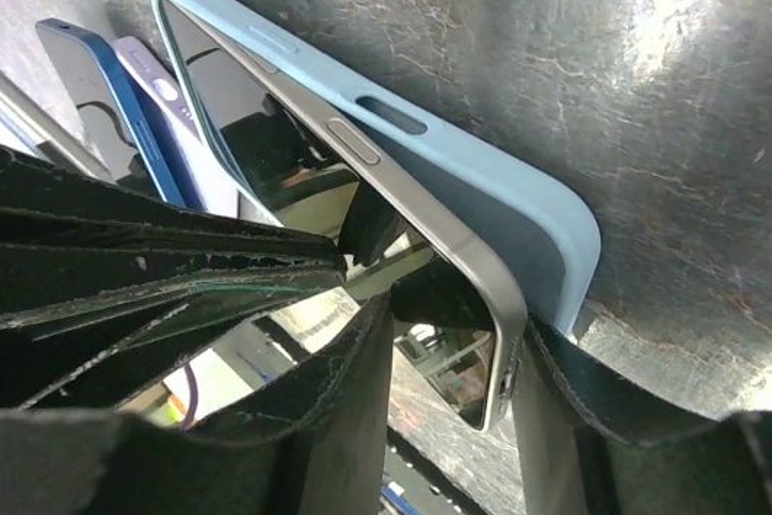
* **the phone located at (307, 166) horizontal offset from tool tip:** left 4.1 cm
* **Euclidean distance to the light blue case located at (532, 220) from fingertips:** 4.9 cm
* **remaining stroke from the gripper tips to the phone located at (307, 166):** 3.6 cm
